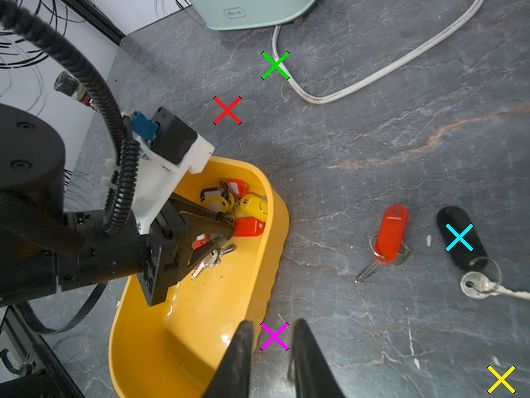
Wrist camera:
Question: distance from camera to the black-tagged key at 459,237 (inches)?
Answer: Roughly 6.6 in.

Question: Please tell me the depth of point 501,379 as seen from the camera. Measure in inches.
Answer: Roughly 5.7 in.

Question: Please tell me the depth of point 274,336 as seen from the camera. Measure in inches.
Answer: Roughly 9.0 in.

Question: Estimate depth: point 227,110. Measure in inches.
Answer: Roughly 13.8 in.

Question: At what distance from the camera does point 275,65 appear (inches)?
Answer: Roughly 12.7 in.

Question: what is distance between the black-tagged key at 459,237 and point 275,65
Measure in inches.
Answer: Roughly 11.5 in.

